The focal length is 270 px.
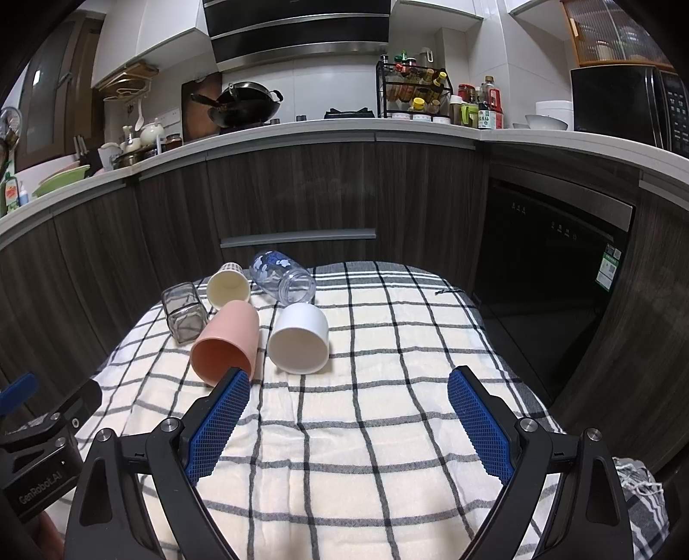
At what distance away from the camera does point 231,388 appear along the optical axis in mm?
91

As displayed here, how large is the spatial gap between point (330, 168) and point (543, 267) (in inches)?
27.55

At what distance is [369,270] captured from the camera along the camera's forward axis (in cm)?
51.4

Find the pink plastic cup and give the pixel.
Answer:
[226,340]

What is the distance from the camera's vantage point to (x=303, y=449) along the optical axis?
0.682 feet

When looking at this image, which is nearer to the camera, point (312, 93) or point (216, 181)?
point (216, 181)

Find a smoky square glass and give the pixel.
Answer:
(184, 310)

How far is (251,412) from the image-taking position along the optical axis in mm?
239

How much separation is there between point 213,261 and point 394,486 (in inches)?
39.36

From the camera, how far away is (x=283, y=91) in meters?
1.052

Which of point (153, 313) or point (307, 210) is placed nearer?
point (153, 313)

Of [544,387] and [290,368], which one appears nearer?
[290,368]

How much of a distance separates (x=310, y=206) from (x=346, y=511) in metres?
0.852

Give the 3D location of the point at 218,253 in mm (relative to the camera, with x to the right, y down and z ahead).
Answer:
(-503, -163, 928)

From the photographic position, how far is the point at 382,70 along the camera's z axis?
879 millimetres

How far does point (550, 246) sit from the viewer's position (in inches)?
19.99

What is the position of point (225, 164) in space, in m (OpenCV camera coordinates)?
(-0.422, -0.452, 0.757)

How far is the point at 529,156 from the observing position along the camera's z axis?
51.8cm

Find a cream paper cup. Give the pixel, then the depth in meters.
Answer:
(228, 289), 0.392 meters

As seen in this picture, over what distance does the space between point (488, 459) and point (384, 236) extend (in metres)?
0.894

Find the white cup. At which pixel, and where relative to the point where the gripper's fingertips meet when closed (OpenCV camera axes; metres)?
(299, 343), offset (-0.052, 0.012, 0.142)

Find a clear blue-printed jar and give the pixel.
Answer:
(282,280)
